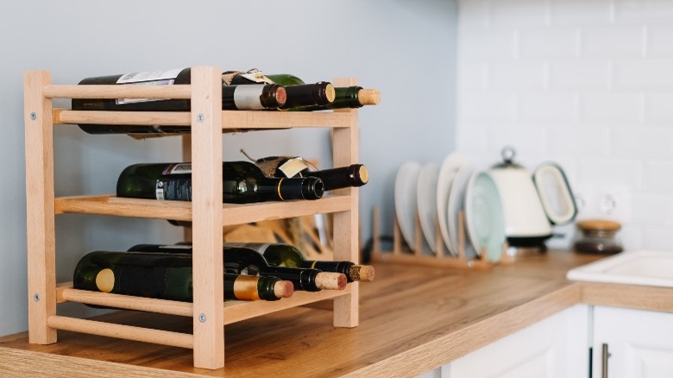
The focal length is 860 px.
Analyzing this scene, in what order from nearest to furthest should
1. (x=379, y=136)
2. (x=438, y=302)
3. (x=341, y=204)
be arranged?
(x=341, y=204) → (x=438, y=302) → (x=379, y=136)

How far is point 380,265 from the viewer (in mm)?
2002

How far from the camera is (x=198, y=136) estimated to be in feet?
3.30

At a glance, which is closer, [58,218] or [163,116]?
[163,116]

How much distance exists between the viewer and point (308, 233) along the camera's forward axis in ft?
5.81

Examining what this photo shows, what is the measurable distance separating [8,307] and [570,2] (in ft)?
5.50

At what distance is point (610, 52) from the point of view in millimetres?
2264

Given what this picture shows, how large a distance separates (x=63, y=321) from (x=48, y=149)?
229 millimetres

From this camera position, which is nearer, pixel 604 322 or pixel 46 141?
pixel 46 141

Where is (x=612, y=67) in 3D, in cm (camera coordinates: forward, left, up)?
(226, -72, 32)

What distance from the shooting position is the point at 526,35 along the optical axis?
7.80 feet

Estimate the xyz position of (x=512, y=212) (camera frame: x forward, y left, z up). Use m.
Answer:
(2.18, -0.45, -0.06)

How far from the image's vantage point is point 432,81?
2.35m

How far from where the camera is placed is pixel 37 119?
1147mm

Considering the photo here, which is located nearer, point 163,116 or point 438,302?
point 163,116

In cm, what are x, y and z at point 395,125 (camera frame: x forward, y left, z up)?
(218, -15, 16)

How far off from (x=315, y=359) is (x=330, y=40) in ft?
3.17

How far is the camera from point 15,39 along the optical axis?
1214 mm

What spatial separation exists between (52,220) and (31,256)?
6 cm

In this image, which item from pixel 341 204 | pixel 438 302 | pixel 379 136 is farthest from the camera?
pixel 379 136

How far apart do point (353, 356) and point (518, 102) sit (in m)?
1.44

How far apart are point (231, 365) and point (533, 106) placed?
5.05 feet

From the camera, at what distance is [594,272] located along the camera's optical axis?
178 cm
